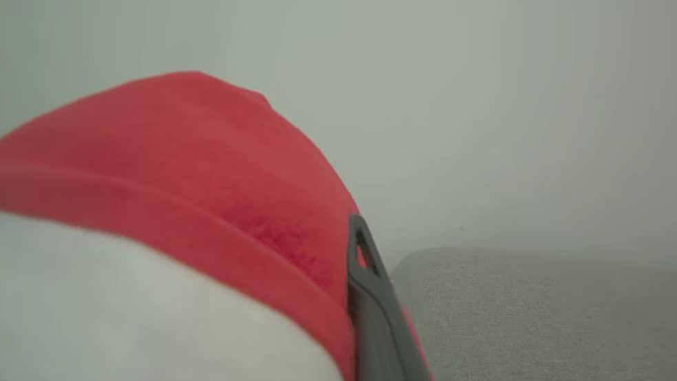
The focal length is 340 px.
What distance separates the surface at x=307, y=25 from the camera? Answer in cm. Digits only.
=> 61
What distance separates the surface at x=667, y=125 from the camera? Answer in cm. Digits only.
=> 59
What distance separates the surface at x=547, y=252 from the camera? Answer in cm. Digits only.
=> 72
What distance separates the surface at x=430, y=168 from the camera? Answer in cm. Digits only.
=> 69
What distance separates the surface at x=473, y=91 from the camera? Answer in cm. Digits only.
=> 62
What distance separates the surface at x=380, y=181 from the camera? Answer in cm. Digits only.
=> 71
distance from camera to the surface at x=605, y=156? Answer in cm. Digits only.
=> 63
